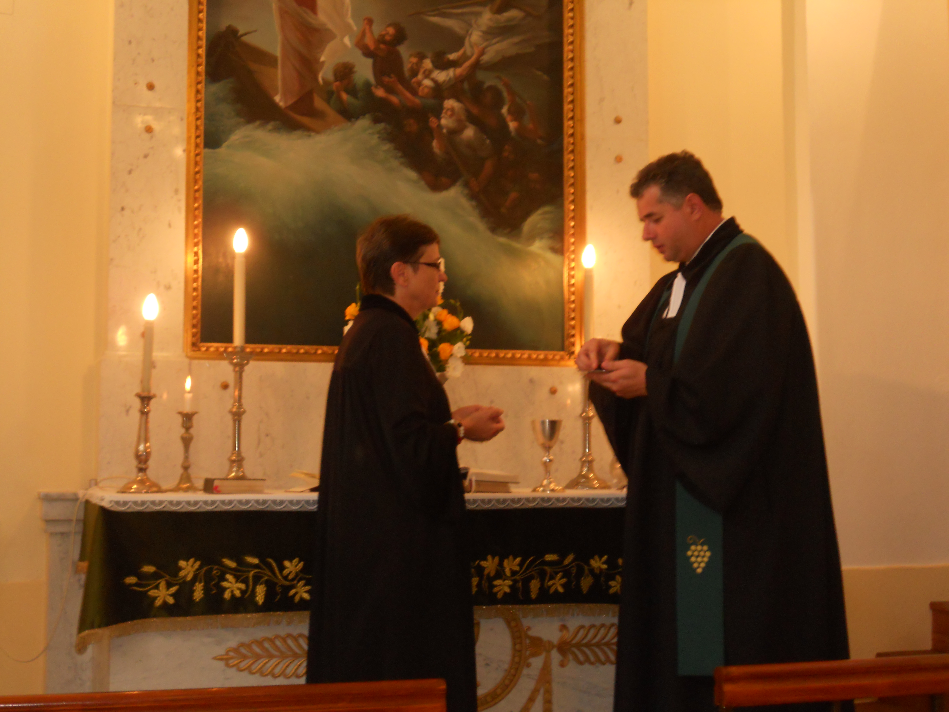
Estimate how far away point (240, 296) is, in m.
4.181
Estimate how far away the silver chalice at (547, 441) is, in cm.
429.0
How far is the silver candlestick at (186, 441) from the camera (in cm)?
405.0
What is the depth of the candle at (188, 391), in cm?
405.0
